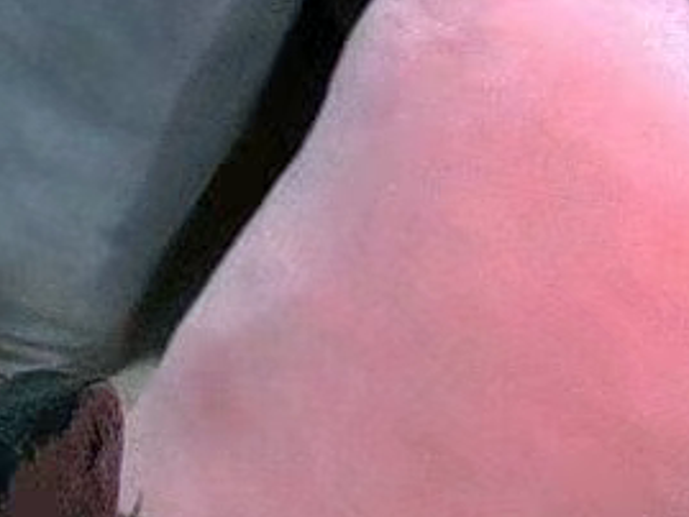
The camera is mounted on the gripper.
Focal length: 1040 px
range to the pink pillow at (587, 459): 32.5 cm
the spot at (244, 90) depth: 52.4 cm
far object the spot at (3, 200) vs the spot at (651, 229): the spot at (3, 200)
camera-to-spot at (431, 346) distance: 34.6 cm
